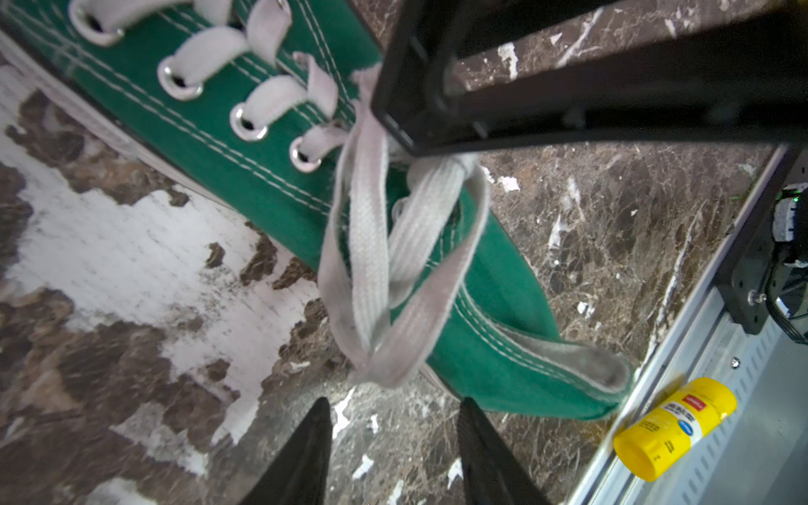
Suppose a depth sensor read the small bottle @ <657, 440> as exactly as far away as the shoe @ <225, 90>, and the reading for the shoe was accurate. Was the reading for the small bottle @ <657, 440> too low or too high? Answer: too low
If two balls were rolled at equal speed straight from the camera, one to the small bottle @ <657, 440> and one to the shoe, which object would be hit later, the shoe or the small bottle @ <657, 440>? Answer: the small bottle
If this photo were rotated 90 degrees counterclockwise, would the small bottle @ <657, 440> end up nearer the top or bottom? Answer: top
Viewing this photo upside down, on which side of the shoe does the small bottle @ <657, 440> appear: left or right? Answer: left
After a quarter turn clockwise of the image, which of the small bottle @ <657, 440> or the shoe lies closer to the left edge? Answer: the small bottle
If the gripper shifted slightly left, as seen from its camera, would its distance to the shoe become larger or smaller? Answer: smaller
